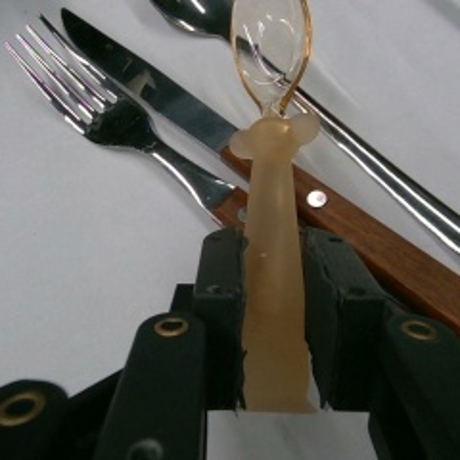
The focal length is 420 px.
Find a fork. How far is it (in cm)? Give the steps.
Pixel: (102, 110)
Opposite edges: (112, 146), (145, 109)
Apparent size = sqrt((145 - 112)^2 + (146 - 109)^2) = 50 px
Physical size ≈ 1.9 cm
Depth = focal length * physical size / apparent size = 420 * 1.9 / 50 = 16.0 cm
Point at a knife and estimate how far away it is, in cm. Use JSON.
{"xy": [422, 282], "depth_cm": 11.6}
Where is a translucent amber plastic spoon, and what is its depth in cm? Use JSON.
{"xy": [273, 133], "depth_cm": 9.7}
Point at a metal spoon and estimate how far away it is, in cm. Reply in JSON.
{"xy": [207, 25], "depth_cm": 17.3}
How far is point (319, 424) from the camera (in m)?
0.112
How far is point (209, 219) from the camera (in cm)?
14.0
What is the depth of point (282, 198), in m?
0.090
